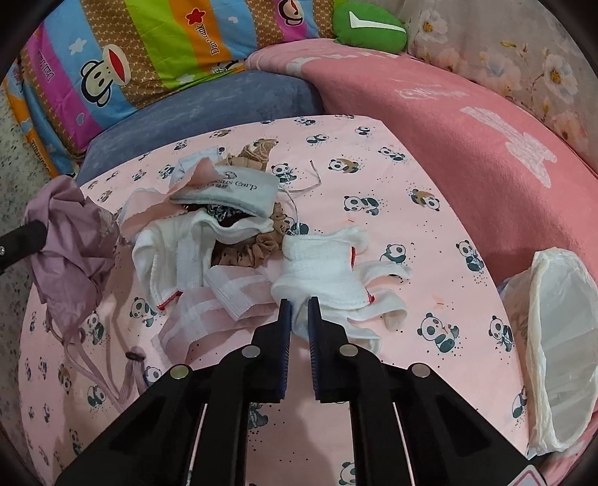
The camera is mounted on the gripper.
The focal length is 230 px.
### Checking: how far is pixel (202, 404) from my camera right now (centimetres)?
That's 6.3 cm.

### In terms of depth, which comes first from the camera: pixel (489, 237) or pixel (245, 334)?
Looks like pixel (245, 334).

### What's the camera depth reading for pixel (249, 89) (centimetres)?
Close to 50.7 cm.

